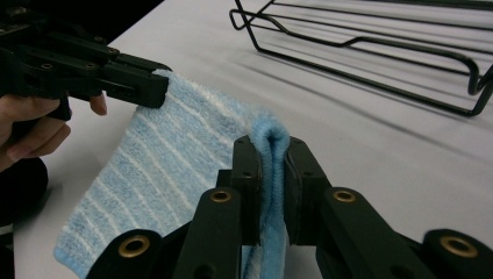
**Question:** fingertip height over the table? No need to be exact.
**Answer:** The tips are 64 mm up.

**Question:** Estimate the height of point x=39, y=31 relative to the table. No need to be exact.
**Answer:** Its height is 120 mm.

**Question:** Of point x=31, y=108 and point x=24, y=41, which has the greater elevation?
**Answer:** Point x=24, y=41 is higher.

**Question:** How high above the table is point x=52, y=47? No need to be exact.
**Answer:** Its height is 110 mm.

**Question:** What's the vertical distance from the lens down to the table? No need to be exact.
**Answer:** The camera is at 153 mm.

